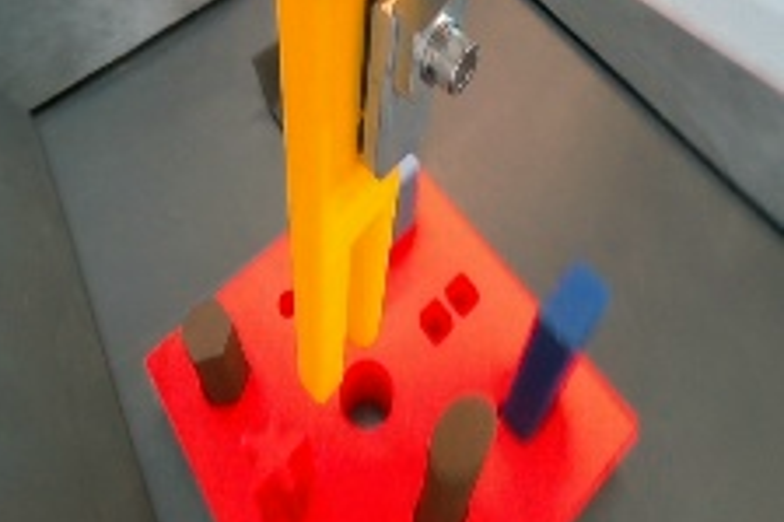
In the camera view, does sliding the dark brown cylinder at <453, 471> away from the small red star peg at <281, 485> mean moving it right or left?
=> right
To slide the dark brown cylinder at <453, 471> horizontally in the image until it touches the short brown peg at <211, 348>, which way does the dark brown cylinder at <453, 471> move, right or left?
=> left
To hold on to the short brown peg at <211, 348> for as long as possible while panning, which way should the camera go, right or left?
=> left
